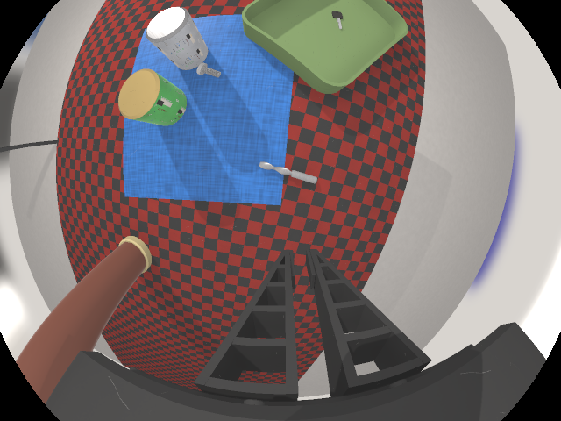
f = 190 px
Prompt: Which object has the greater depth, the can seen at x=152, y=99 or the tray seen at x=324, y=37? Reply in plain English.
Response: Measured from the camera, the farther of the can seen at x=152, y=99 and the tray seen at x=324, y=37 is the tray.

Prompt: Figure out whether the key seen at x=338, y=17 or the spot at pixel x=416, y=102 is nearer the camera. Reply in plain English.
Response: From the camera's viewpoint, the closer of the spot at pixel x=416, y=102 and the key seen at x=338, y=17 is the key seen at x=338, y=17.

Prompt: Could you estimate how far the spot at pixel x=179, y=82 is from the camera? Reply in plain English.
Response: Measured from the camera, the spot at pixel x=179, y=82 is 25.6 cm away.

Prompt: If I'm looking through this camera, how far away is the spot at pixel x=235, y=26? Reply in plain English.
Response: Looking through the camera, the spot at pixel x=235, y=26 is about 23.1 cm away.

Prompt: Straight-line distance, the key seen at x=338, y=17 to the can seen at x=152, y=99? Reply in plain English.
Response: The distance separating the key seen at x=338, y=17 and the can seen at x=152, y=99 is roughly 38.4 cm.

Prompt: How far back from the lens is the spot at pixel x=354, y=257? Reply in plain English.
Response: The range from the camera to the spot at pixel x=354, y=257 is 40.1 cm.

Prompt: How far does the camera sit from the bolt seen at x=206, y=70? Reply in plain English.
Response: The depth at the bolt seen at x=206, y=70 is 24.4 cm.

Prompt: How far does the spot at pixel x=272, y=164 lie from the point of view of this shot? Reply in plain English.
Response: The photo places the spot at pixel x=272, y=164 at a depth of 32.2 cm.

